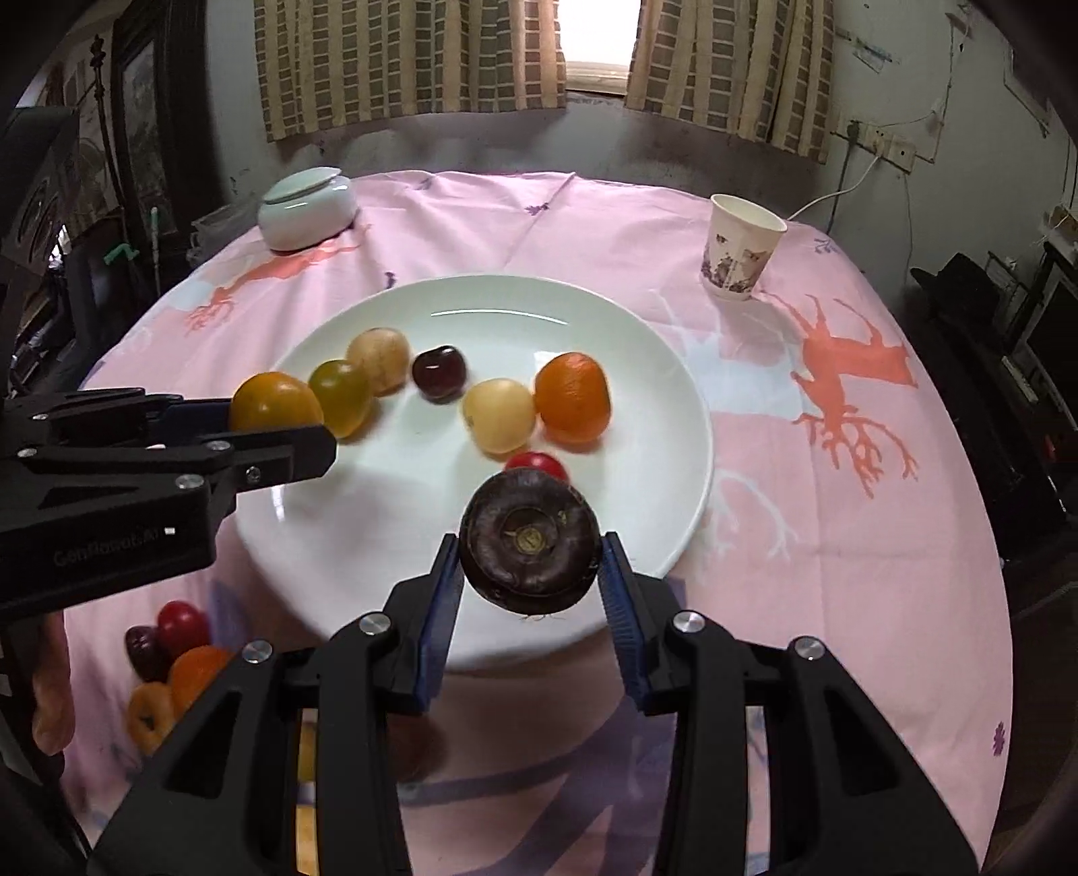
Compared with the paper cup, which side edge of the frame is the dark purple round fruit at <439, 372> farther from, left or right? right
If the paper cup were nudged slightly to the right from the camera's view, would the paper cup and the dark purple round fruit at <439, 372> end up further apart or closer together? further apart
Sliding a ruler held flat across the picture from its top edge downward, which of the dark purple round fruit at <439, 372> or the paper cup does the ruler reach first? the paper cup
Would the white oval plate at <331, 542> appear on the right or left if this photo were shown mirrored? right
